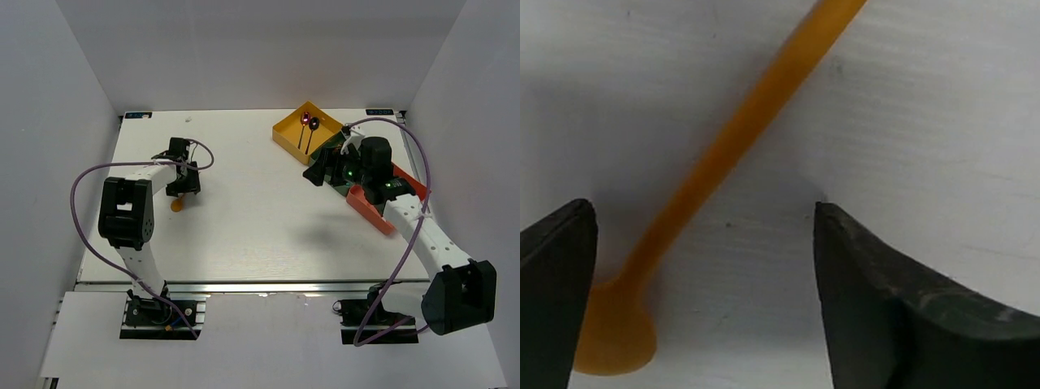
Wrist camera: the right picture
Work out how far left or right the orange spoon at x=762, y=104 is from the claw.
15 millimetres to the right.
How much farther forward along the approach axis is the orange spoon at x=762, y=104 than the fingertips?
14 millimetres.
